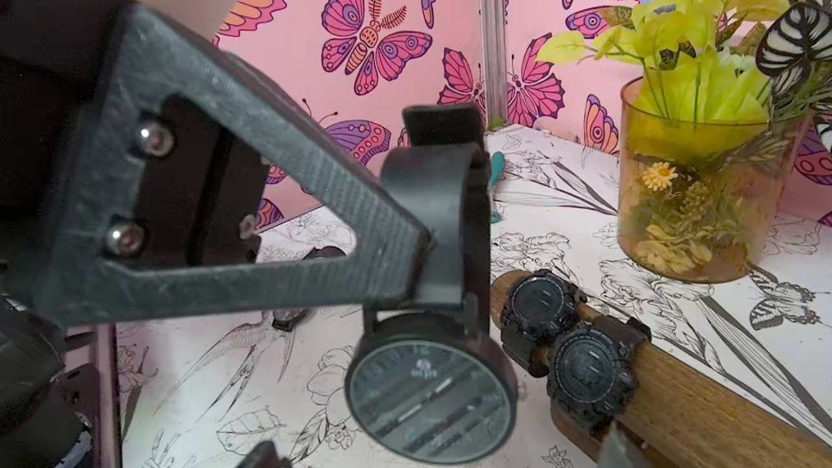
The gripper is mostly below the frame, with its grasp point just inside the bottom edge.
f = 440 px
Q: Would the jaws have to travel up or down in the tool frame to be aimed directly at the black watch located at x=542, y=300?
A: down
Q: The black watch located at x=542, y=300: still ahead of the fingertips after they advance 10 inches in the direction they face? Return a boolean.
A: false
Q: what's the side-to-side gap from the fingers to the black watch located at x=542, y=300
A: 2.9 inches to the right
